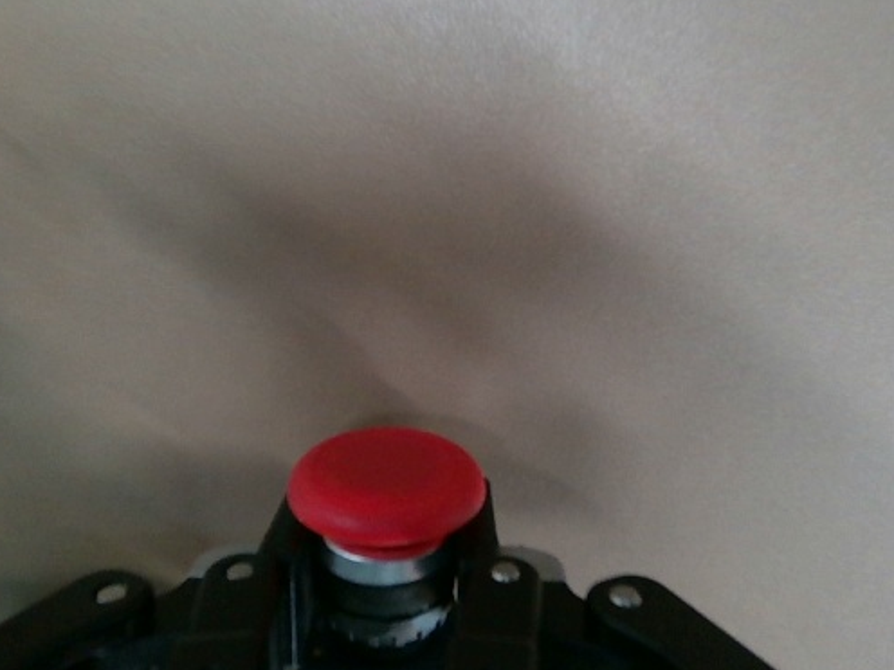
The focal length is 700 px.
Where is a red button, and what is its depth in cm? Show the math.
Position in the image: (386, 492)
Opposite edges: (289, 493), (483, 493)
Size in the image = 483 - 289 = 194 px
Real size: about 3.8 cm
Distance = focal length * real size / size in the image = 700 * 3.8 / 194 = 13.7 cm
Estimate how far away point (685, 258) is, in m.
0.16
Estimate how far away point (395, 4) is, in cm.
14.7
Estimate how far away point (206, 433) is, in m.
0.17
